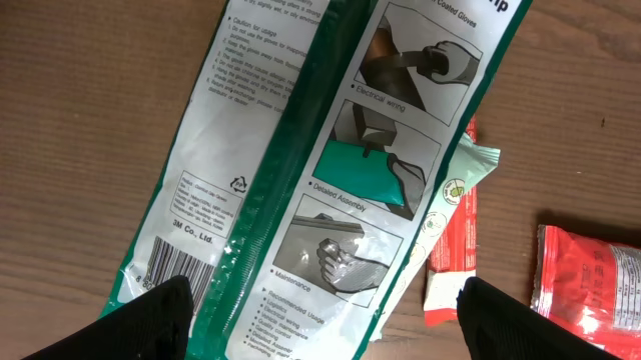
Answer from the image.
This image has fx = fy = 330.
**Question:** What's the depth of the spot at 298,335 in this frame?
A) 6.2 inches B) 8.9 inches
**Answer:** A) 6.2 inches

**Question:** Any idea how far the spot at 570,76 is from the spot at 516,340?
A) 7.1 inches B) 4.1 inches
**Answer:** A) 7.1 inches

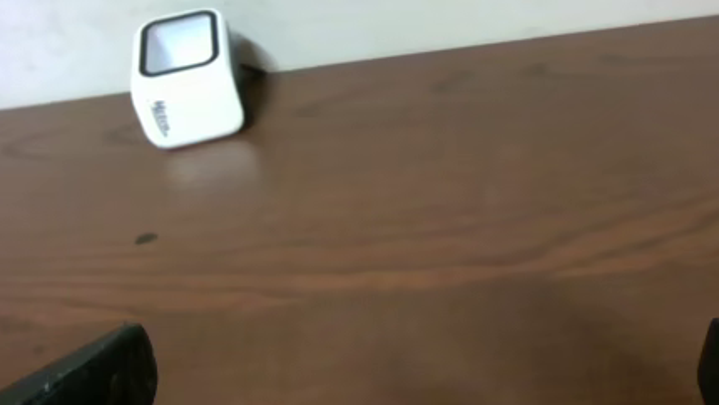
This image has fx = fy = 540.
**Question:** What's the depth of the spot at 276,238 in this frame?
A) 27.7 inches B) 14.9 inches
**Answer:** B) 14.9 inches

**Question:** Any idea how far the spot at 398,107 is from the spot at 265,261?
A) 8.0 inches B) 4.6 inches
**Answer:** A) 8.0 inches

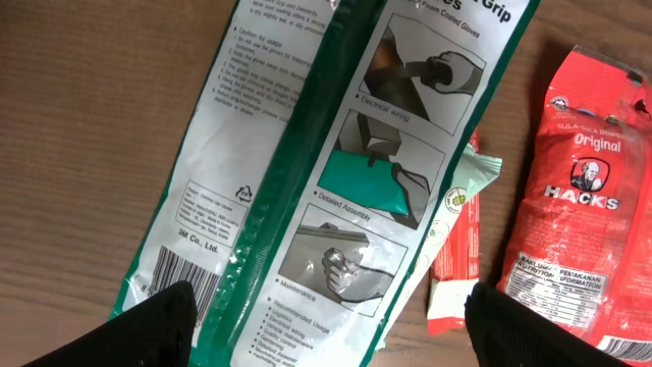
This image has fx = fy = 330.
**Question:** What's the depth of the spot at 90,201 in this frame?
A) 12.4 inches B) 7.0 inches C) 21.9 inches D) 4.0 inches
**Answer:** B) 7.0 inches

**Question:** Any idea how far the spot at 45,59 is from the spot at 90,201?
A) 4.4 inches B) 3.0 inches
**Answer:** B) 3.0 inches

